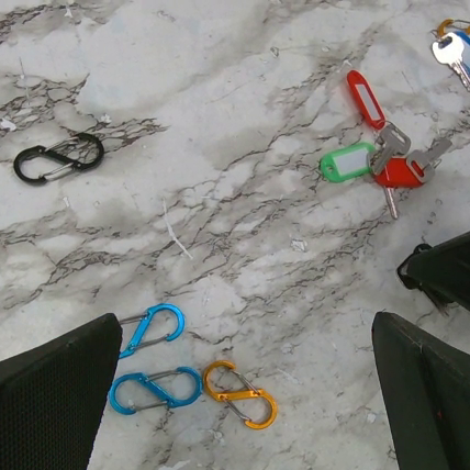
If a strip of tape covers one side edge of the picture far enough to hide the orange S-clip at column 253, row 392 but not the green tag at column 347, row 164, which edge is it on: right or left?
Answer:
Left.
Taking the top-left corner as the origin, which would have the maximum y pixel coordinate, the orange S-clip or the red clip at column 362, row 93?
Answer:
The orange S-clip.
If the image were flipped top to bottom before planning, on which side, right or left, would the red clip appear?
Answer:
Right.
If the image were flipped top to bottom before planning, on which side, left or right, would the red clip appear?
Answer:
Right.
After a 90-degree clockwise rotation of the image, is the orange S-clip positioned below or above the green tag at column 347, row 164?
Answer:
Above.
